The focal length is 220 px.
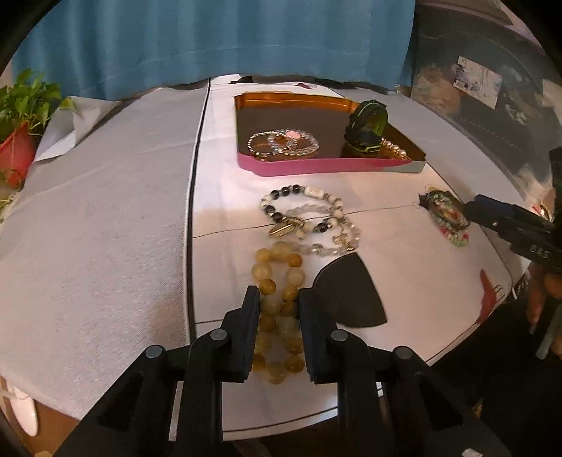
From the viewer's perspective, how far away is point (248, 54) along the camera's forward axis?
40.9 cm

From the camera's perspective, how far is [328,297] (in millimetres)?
131

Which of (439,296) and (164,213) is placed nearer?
(439,296)

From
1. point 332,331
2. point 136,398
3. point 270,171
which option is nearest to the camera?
point 136,398

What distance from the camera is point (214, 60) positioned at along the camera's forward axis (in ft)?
1.358

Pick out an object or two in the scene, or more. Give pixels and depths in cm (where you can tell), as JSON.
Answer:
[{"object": "black-green watch", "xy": [367, 128], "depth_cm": 23.0}, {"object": "orange tray", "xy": [329, 165], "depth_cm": 20.5}, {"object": "black-and-white bead bracelet", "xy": [302, 214]}, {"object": "yellow stone bead bracelet", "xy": [278, 309]}]

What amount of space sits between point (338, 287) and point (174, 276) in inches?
4.37

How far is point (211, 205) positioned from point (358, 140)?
0.194 meters

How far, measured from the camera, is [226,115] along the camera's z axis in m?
0.310

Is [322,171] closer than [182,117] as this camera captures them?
Yes

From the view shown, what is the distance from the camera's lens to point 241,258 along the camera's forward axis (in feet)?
0.481

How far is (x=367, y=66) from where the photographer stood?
1.511ft

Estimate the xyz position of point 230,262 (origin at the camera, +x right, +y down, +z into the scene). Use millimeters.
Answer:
(-33, 16, 144)

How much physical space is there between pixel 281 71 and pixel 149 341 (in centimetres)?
60.7

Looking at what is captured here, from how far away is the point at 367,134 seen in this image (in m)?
0.235

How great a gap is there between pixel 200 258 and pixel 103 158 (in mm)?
277

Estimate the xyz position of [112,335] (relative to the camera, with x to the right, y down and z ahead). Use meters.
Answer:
(-0.113, 0.066, 0.102)

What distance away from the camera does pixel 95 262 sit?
13.4cm
